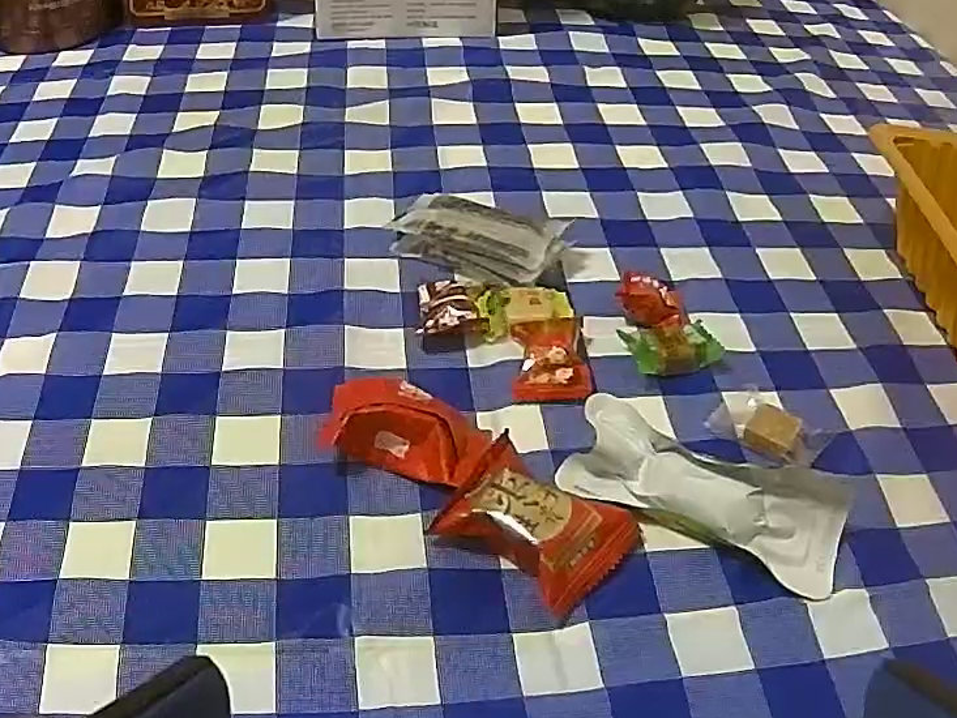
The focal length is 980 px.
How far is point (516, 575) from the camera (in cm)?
36.1
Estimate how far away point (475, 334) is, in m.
0.46
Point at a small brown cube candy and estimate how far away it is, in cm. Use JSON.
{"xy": [767, 430], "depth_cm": 41.4}
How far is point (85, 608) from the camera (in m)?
0.32
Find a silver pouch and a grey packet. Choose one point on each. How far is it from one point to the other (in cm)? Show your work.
Silver pouch: pixel (712, 499), depth: about 36.9 cm
Grey packet: pixel (477, 234), depth: about 47.8 cm
Offset across the image: about 15.8 cm
Depth offset = 47.8 - 36.9 = 10.9 cm
Distance = sqrt(offset across the image^2 + depth offset^2) = sqrt(15.8^2 + 10.9^2) = 19.2 cm
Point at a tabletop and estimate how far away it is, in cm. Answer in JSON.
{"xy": [52, 336], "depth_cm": 42.2}
